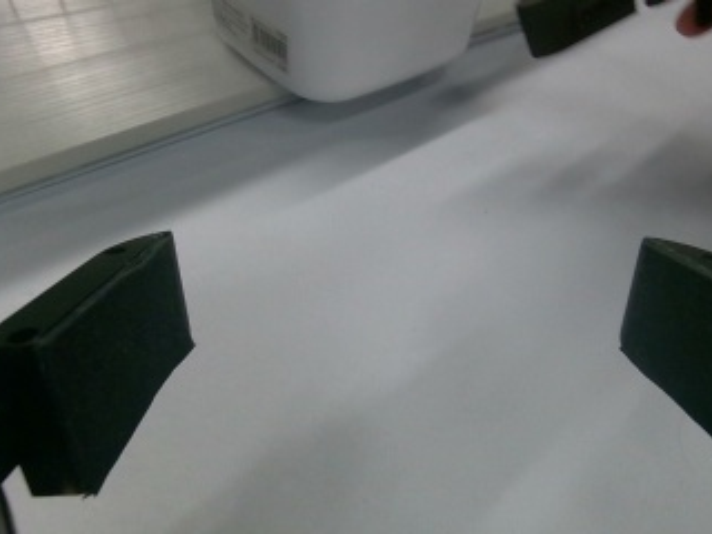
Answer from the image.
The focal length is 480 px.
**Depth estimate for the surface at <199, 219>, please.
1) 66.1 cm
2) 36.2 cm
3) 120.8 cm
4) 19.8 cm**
4) 19.8 cm

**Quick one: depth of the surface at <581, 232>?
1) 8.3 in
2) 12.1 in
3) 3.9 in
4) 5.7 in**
1) 8.3 in

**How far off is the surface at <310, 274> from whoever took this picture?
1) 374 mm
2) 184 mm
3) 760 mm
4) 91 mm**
2) 184 mm

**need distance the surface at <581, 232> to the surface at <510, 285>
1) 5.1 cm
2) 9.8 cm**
1) 5.1 cm

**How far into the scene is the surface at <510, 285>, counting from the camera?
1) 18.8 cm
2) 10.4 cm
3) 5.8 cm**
1) 18.8 cm

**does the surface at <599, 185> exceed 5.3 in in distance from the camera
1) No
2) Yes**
2) Yes

